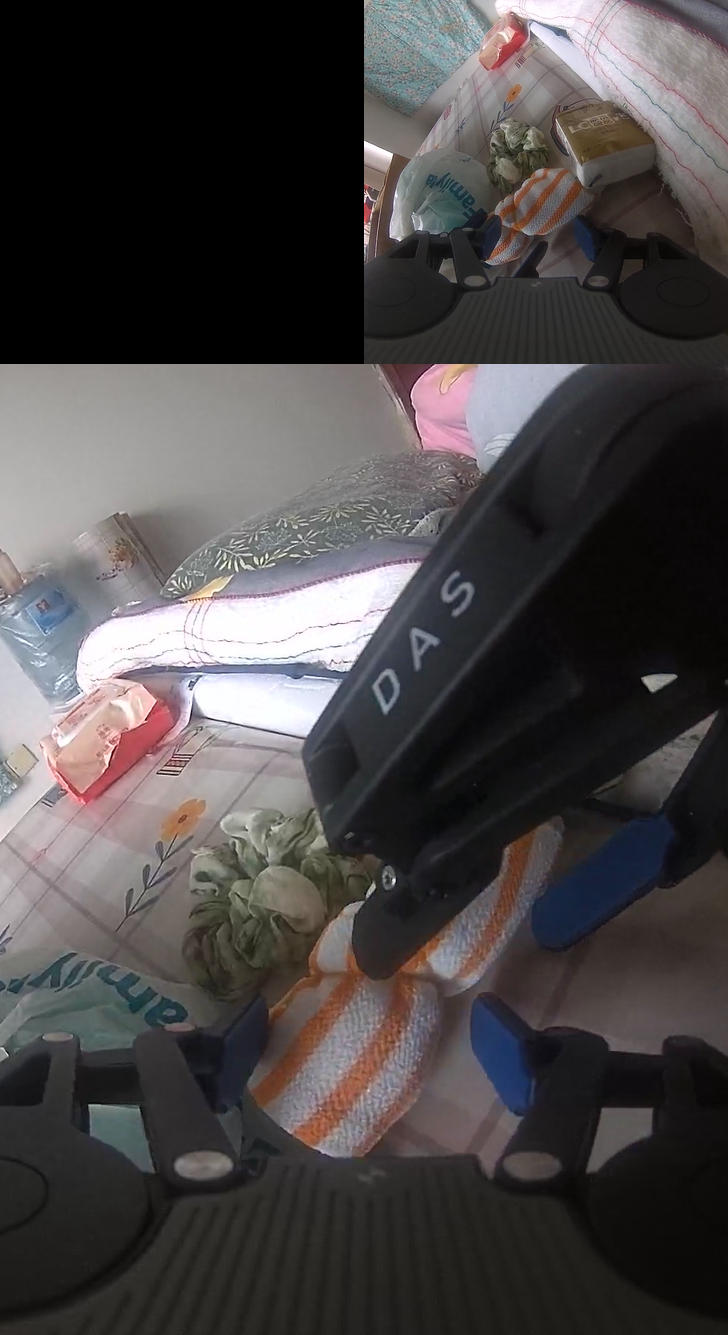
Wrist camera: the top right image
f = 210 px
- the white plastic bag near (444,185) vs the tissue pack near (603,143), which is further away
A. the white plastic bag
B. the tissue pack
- A
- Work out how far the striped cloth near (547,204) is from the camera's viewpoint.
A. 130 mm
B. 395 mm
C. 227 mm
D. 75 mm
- A
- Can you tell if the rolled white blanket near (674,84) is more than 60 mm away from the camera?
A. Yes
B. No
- A
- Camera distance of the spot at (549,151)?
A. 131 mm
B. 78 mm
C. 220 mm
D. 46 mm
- C
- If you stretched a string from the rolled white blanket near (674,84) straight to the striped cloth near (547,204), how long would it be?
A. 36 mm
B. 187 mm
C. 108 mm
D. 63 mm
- C
